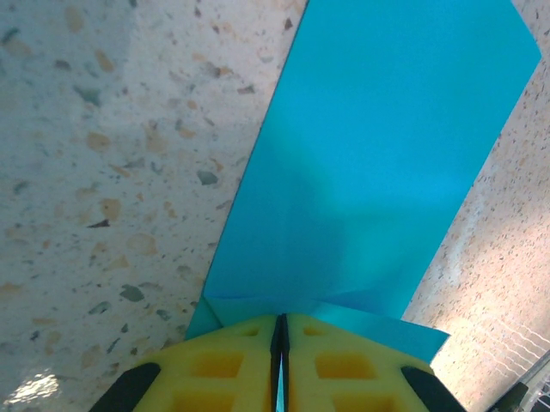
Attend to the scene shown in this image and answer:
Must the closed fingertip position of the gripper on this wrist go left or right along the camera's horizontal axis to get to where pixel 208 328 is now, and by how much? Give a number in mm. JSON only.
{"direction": "left", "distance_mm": 17}

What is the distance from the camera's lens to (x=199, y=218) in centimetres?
6.6

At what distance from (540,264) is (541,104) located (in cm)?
16.0

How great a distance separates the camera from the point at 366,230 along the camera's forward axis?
0.099 meters

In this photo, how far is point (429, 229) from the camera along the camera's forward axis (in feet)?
0.396

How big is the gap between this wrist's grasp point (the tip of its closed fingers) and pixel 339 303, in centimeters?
2.4

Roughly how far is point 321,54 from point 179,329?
66 mm

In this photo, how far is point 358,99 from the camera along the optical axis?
3.05 inches

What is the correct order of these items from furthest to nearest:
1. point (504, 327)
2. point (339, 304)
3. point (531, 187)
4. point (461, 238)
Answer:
1. point (504, 327)
2. point (531, 187)
3. point (461, 238)
4. point (339, 304)

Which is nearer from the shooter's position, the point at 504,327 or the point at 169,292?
the point at 169,292

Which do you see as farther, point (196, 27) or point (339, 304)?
point (339, 304)

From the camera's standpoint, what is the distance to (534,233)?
0.200 meters

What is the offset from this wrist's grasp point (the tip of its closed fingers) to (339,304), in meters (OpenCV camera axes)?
(0.019, -0.003, 0.013)

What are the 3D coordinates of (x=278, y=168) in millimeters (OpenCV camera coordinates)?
(1, -8, 72)

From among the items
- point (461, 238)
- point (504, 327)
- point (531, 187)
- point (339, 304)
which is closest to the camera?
point (339, 304)

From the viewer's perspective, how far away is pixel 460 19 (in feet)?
0.282

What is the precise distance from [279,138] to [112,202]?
0.034 m

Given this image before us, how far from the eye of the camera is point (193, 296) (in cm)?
7.3

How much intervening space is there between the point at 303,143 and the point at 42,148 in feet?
0.156

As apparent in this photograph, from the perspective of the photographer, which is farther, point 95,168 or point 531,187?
point 531,187

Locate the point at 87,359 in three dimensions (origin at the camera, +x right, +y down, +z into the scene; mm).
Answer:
(-36, 30, 64)

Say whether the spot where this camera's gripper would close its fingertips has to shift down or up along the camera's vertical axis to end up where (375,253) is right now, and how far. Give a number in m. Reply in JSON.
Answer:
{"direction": "up", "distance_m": 0.019}

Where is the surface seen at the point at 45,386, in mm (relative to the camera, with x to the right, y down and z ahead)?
(-42, 33, 61)

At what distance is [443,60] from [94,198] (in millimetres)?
90

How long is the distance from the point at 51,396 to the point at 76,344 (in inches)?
0.47

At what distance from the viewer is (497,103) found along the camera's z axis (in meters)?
0.113

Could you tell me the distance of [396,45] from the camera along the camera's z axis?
77 millimetres
